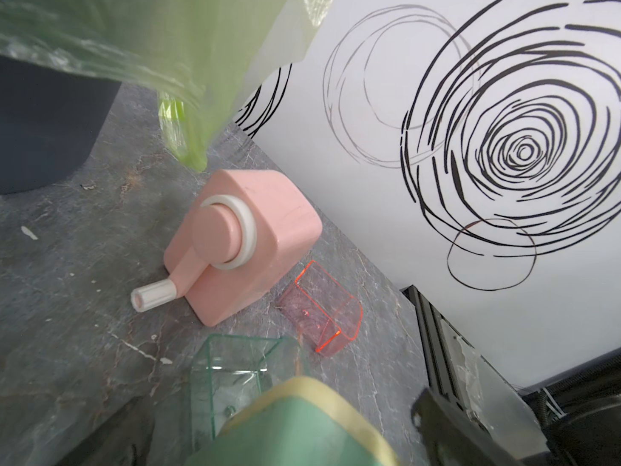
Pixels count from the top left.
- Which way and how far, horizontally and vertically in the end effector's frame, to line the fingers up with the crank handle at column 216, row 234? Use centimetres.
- It's 3.2 cm left and 3.2 cm up in the gripper's frame.
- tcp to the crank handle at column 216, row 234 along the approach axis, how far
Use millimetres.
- It's 61 mm.
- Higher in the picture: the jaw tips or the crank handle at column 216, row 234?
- In the picture, the crank handle at column 216, row 234 appears higher than the jaw tips.
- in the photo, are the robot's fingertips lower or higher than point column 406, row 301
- The robot's fingertips are lower in the photo.
